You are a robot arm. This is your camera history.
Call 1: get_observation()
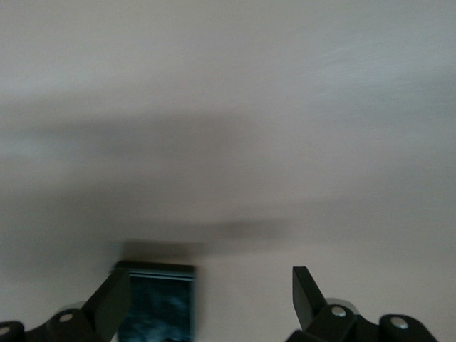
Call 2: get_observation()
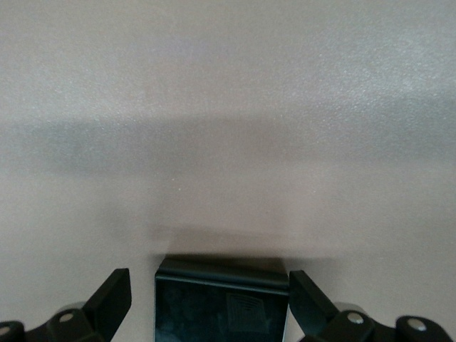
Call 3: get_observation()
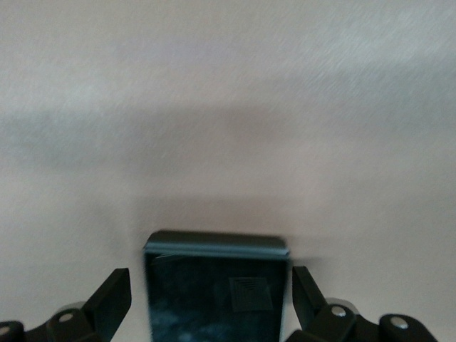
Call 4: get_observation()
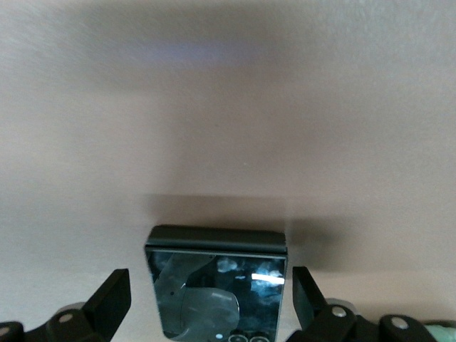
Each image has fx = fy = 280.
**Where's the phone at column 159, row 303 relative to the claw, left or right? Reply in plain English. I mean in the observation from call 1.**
Relative to the end effector, the phone at column 159, row 303 falls on the left.

